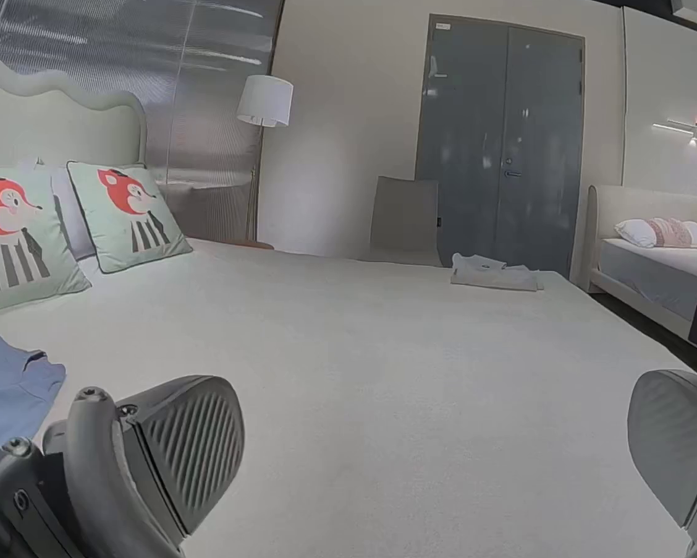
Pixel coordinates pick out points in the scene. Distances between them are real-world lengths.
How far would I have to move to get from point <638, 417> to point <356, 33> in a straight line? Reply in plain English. Around 3.2 metres.
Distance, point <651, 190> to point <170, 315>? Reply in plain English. ~3.4 metres
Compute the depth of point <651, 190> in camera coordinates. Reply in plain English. 2.2 metres.
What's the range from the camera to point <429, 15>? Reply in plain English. Roughly 2.4 metres.
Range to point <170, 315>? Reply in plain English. That's 0.8 metres.
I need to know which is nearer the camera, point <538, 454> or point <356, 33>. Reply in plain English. Closer: point <538, 454>
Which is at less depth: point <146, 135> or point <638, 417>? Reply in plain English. point <638, 417>
